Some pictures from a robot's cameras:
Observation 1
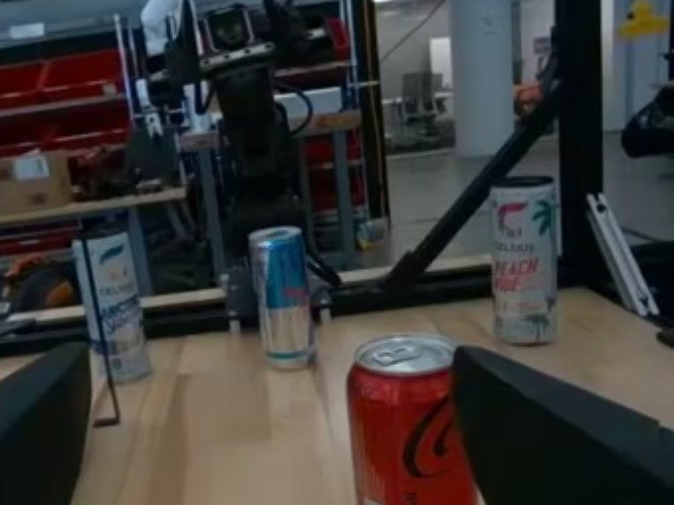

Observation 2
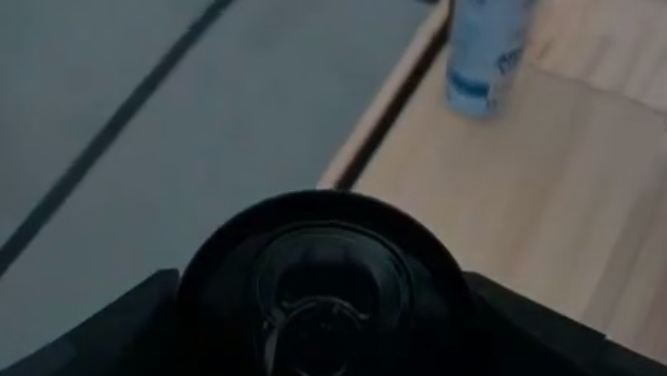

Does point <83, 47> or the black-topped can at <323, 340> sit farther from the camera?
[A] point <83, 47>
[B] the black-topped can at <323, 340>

A

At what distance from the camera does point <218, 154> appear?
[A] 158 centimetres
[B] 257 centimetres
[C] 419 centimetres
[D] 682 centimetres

A

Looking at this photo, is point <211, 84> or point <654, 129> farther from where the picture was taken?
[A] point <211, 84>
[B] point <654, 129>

A

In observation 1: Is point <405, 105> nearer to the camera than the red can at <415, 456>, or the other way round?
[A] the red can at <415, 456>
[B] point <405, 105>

A

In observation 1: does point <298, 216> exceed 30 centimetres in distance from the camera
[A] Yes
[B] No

A

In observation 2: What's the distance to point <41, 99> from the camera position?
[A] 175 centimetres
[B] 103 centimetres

A

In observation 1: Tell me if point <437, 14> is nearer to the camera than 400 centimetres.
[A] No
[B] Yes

A

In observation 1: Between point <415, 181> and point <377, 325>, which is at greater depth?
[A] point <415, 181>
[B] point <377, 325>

A

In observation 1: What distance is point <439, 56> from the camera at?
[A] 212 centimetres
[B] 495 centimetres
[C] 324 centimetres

B

